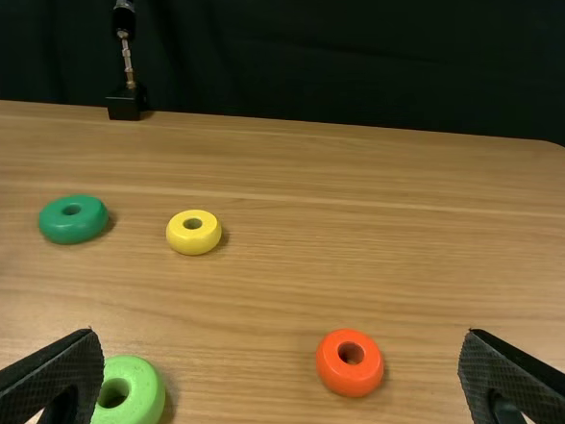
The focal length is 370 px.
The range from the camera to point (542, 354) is 27.2cm.
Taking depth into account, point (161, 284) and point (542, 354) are 29.4cm apart.
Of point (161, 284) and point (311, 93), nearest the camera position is point (161, 284).
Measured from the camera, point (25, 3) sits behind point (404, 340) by 34.6cm.
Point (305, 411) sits 22.5cm from the camera.
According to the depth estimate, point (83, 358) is 8.7cm from the camera.
